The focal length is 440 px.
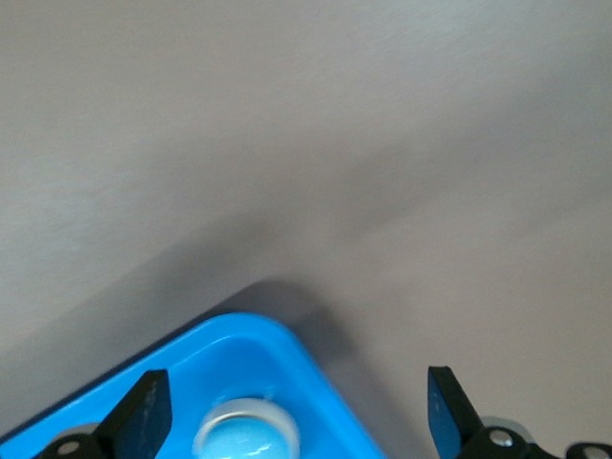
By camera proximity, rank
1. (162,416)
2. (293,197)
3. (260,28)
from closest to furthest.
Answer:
1. (162,416)
2. (260,28)
3. (293,197)

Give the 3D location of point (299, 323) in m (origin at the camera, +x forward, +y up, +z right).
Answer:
(0.272, -0.058, -0.004)

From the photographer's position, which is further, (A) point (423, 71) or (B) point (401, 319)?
(B) point (401, 319)

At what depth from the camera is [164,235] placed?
257 mm

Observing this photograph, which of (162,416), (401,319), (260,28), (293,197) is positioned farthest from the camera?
(401,319)

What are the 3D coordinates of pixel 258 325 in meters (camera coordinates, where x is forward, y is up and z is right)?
(0.238, -0.051, -0.025)

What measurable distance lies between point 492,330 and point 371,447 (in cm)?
10.2

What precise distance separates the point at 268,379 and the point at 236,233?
0.319 feet

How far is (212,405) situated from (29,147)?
18.8cm

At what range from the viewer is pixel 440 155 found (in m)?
0.238

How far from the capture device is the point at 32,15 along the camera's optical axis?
224mm

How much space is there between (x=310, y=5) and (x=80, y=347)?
0.801ft

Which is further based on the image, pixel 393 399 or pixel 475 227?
pixel 393 399

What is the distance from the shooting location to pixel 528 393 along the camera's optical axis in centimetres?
28.3

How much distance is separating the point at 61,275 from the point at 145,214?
0.216ft

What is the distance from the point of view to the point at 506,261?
25.6cm

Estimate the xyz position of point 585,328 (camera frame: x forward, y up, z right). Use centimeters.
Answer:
(26.7, -6.3, 17.6)

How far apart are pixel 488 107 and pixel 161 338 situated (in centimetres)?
23.5

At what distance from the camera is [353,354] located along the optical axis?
277 mm

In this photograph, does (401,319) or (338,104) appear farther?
(401,319)

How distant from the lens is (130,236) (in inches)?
10.16

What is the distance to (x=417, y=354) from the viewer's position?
27.6 cm

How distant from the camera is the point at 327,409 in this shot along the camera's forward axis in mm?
251
